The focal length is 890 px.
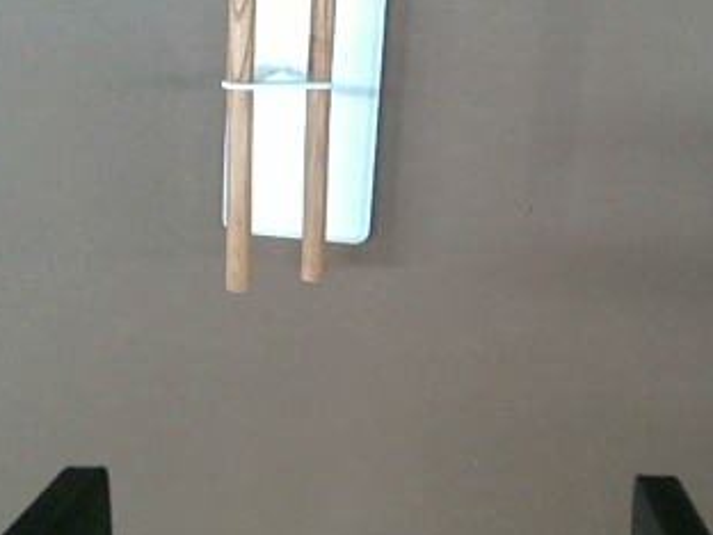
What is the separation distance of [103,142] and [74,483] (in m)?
0.53

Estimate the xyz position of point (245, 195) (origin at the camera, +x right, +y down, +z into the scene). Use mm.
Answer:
(-62, -42, 510)

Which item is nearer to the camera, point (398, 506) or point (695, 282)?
point (695, 282)

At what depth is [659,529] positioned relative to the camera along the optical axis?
0.13 m

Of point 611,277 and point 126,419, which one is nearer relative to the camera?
point 611,277

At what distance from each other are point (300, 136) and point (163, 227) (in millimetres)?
124

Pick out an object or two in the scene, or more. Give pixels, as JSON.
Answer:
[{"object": "rack", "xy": [302, 67]}]

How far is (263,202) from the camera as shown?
64.1cm

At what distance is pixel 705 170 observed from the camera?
0.59 m

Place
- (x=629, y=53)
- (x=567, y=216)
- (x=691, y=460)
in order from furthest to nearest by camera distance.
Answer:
(x=691, y=460) → (x=567, y=216) → (x=629, y=53)

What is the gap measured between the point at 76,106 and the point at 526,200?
12.87 inches

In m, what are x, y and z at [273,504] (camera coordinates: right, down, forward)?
(-0.063, 0.182, 0.713)

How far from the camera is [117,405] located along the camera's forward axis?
2.312ft

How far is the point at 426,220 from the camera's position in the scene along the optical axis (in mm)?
631

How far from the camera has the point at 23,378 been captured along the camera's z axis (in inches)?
27.87

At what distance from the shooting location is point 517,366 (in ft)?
2.15

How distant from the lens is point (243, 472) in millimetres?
708

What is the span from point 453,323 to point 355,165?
136 mm
